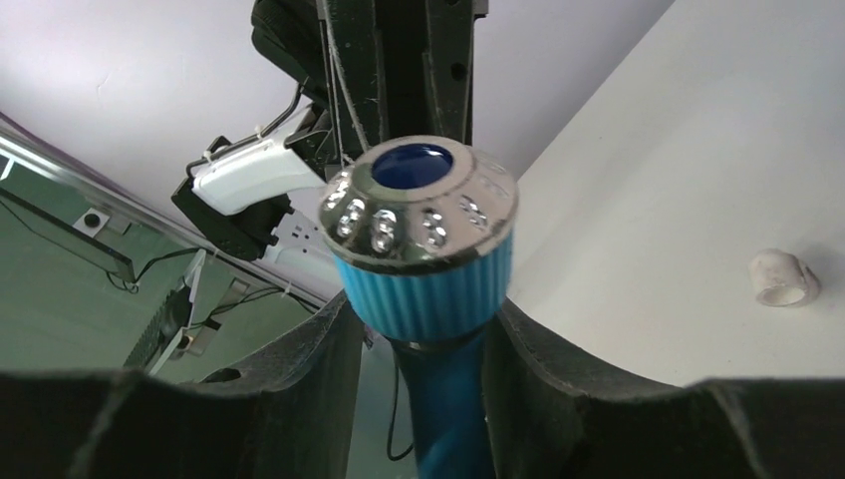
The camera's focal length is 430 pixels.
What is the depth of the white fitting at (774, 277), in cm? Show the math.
Actual size ≈ 5.3 cm
Edges: (751, 277), (816, 277)
Apparent size = 816 − 751 = 65 px
Distance = focal length × actual size / apparent size = 430 × 5.3 / 65 = 35.1 cm
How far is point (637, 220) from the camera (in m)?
0.54
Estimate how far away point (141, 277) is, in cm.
88.6
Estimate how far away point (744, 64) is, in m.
0.53
